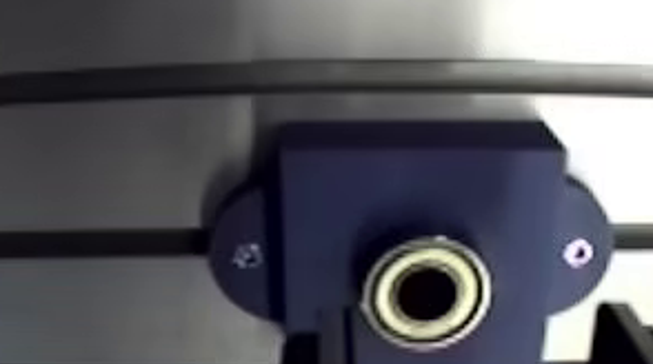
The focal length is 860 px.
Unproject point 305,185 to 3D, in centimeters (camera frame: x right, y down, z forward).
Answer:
(-0.5, 0.1, 22.0)

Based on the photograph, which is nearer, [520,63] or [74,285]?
[520,63]

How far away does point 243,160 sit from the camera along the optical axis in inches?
9.59

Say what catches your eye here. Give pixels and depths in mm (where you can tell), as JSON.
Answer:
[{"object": "dark-blue plastic housing", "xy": [412, 191], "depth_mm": 221}, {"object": "silver ring bearing", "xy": [427, 291]}]

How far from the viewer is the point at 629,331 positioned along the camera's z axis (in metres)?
0.155

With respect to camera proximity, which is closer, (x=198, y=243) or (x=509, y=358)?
(x=509, y=358)

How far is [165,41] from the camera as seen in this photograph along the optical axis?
0.230 m

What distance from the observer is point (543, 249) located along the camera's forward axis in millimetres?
227

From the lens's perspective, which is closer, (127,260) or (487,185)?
(487,185)

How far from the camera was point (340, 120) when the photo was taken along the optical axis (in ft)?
0.775

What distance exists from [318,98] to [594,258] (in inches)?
3.69

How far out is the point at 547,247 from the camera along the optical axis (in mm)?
227

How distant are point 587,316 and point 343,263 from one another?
8.9cm

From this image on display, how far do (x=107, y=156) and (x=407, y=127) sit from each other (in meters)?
0.086

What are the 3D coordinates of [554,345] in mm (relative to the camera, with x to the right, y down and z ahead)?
(74, 53, 268)

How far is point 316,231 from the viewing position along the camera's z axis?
0.736ft

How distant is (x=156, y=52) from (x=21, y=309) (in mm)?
98

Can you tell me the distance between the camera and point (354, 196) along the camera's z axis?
0.727ft
